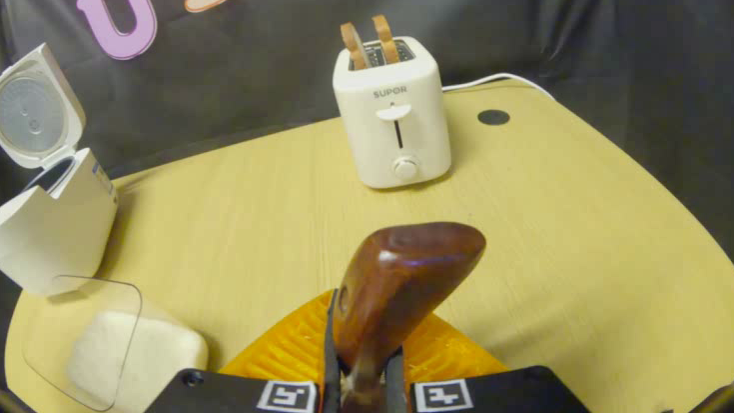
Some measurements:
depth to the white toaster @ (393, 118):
34cm.
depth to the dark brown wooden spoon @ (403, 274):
7cm.
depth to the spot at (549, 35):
54cm.
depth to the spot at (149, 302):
34cm.
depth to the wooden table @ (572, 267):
27cm.
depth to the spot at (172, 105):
65cm.
